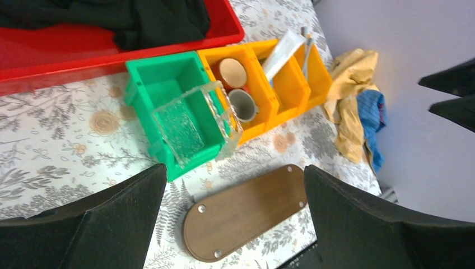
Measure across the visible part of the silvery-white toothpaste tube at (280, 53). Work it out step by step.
Physical size ≈ 4.2 cm
Opposite edges: (273, 47), (288, 60)
Size in pixels = sqrt((288 - 273)^2 + (60 - 47)^2) = 20 px
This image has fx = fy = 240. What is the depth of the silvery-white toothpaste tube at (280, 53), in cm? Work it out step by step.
Distance = focal length * physical size / size in pixels = 240 * 4.2 / 20 = 50.4 cm
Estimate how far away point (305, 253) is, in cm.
51.9
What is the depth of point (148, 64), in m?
0.35
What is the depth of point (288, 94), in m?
0.58
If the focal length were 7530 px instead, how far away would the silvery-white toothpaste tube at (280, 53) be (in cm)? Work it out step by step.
Distance = focal length * physical size / size in pixels = 7530 * 4.2 / 20 = 1581.3 cm
